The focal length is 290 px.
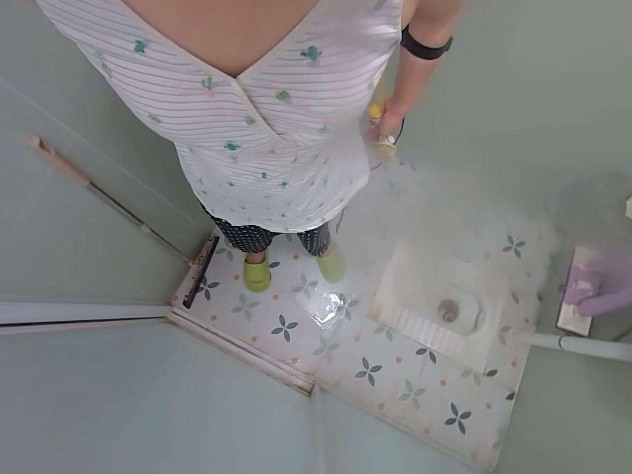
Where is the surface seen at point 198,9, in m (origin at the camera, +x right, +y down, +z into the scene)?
(-0.081, -0.156, 0.196)

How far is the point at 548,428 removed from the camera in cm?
102.7

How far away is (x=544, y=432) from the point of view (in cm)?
102.8

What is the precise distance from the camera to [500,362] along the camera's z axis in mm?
1224

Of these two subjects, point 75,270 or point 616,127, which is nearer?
point 75,270

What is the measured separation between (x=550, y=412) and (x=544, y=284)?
525 millimetres

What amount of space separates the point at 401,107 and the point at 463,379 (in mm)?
1158

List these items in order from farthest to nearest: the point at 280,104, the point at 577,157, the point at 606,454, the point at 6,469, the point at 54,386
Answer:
1. the point at 577,157
2. the point at 606,454
3. the point at 54,386
4. the point at 6,469
5. the point at 280,104

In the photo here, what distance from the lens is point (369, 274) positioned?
4.366 ft

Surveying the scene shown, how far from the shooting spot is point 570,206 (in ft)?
3.908

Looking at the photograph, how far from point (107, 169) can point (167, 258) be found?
0.578m

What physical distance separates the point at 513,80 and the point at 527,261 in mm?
928

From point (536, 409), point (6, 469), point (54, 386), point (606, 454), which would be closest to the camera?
point (6, 469)

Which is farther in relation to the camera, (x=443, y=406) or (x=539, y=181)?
(x=539, y=181)

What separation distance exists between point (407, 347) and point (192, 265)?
3.267 ft

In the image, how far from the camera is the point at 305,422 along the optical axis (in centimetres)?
113.5

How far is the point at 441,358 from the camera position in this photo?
122.9 cm

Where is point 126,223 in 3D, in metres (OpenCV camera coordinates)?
(-0.651, -0.046, 0.978)

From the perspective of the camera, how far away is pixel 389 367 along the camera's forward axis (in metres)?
1.230

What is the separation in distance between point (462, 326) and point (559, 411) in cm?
41.5

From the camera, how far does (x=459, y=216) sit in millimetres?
1484

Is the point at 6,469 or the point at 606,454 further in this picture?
the point at 606,454

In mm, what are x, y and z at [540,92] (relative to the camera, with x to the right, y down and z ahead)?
(1098, -705, 1395)
